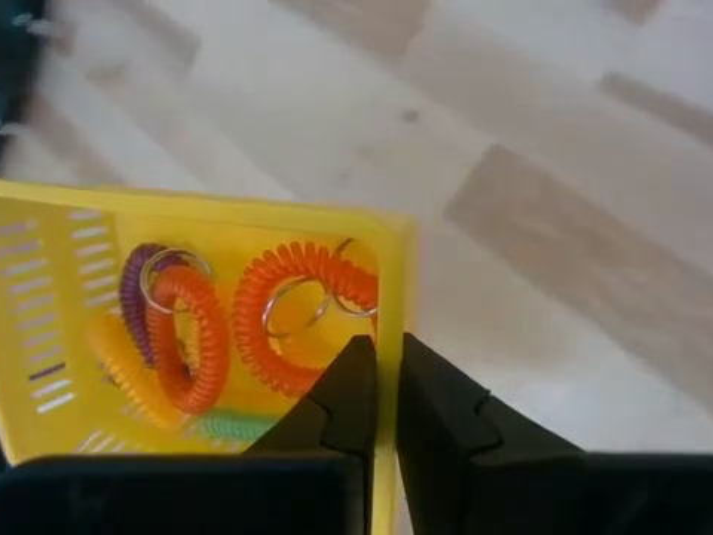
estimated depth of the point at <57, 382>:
165 mm
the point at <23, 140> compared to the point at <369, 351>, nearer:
the point at <369, 351>
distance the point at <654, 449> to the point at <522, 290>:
91 mm
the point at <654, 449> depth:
218 mm
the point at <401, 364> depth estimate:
89 mm
